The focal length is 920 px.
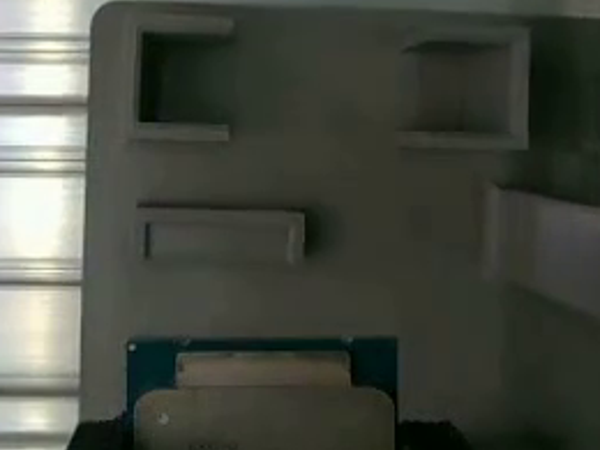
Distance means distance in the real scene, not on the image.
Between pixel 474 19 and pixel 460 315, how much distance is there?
0.105m

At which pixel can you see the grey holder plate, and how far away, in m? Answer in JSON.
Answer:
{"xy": [349, 211], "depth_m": 0.326}

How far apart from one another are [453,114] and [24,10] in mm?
156

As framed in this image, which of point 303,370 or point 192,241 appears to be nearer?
point 303,370

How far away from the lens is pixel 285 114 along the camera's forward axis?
0.319 m

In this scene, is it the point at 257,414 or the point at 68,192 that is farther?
the point at 68,192

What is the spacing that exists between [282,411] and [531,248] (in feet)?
0.549

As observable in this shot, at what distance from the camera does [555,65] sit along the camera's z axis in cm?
33.0

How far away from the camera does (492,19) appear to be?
32.6 cm

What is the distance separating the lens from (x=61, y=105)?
315mm

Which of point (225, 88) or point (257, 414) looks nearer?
point (257, 414)

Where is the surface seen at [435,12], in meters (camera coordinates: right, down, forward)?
(0.048, -0.076, 0.324)

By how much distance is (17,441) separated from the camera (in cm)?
32.8

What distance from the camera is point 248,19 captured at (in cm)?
31.4

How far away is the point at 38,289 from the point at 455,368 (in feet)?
0.493

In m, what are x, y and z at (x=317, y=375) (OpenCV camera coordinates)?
(0.002, 0.024, 0.156)

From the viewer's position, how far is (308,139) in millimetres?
321

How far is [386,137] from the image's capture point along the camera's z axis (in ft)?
1.064
